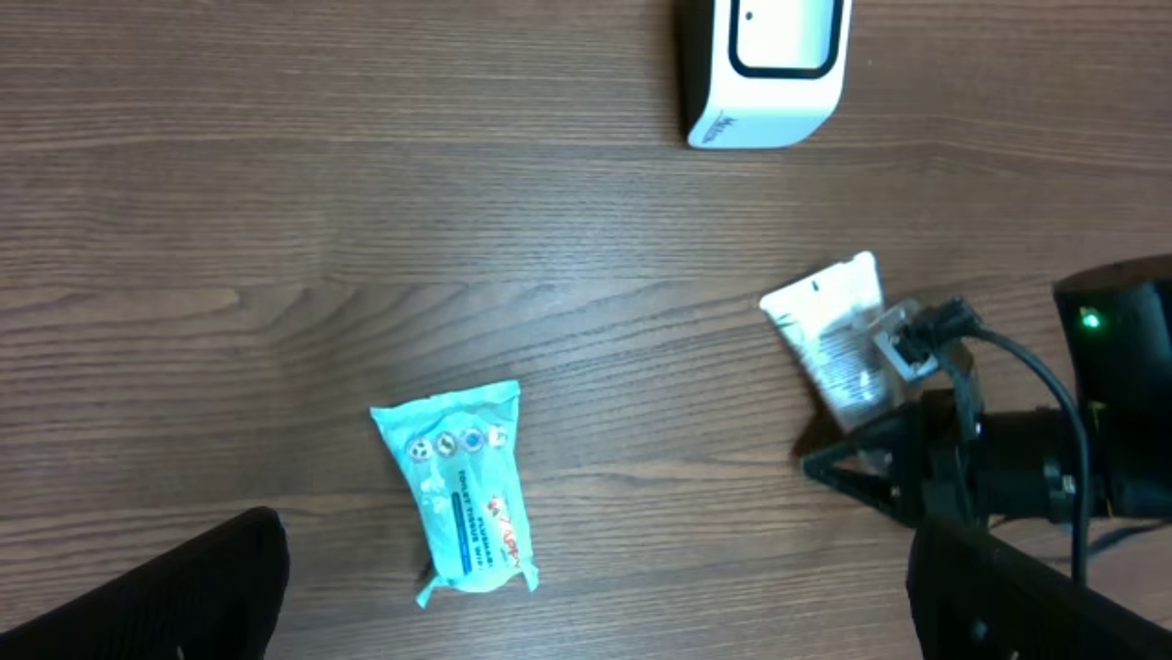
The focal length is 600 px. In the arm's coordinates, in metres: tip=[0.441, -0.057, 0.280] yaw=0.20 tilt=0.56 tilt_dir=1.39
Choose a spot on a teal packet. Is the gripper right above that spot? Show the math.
Teal packet: pixel (449, 431)
Going straight down, the gripper lands at: (485, 413)
Offset right in the picture ≈ -0.021 m
Offset up in the picture ≈ -0.011 m
Picture right, in the arm's axes = (cos(yaw), sin(yaw)) = (cos(0.20), sin(0.20)) = (0.980, 0.199)
Picture up, in the arm's axes = (-sin(yaw), cos(yaw)) = (-0.199, 0.980)
Move = offset right · picture right + offset up · picture up = -0.021 · (0.980, 0.199) + (-0.011) · (-0.199, 0.980) = (-0.018, -0.015) m
New position = tip + move = (0.441, -0.057) + (-0.018, -0.015) = (0.423, -0.072) m
Length of the move = √((-0.018)² + (-0.015)²) = 0.023 m
Lined up (within 0.02 m)? 0.023 ≥ 0.02, so no
